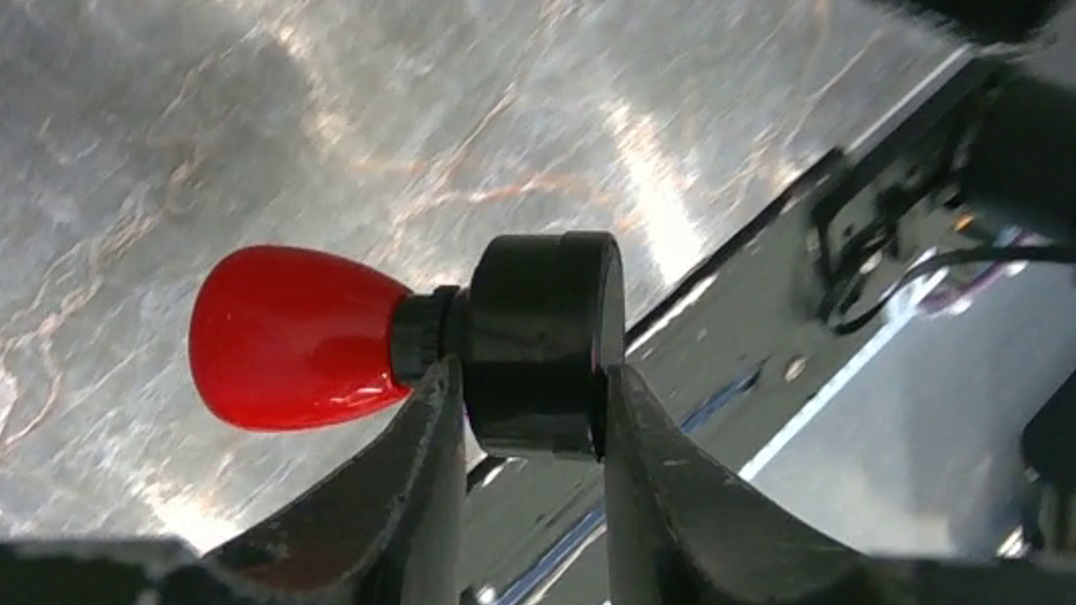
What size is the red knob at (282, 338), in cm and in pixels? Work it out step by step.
True size ≈ 3.5 cm
Endpoints: (189, 337), (389, 341)
Apparent size = √((389 − 189)² + (341 − 337)²) = 200 px
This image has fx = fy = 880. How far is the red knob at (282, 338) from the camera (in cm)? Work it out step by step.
Depth = focal length × true size / apparent size = 880 × 3.5 / 200 = 15.4 cm
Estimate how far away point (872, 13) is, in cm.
31.7
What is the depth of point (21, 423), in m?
0.193
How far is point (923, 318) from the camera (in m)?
0.444
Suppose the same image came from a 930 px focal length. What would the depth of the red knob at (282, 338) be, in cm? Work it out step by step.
Depth = focal length × true size / apparent size = 930 × 3.5 / 200 = 16.3 cm
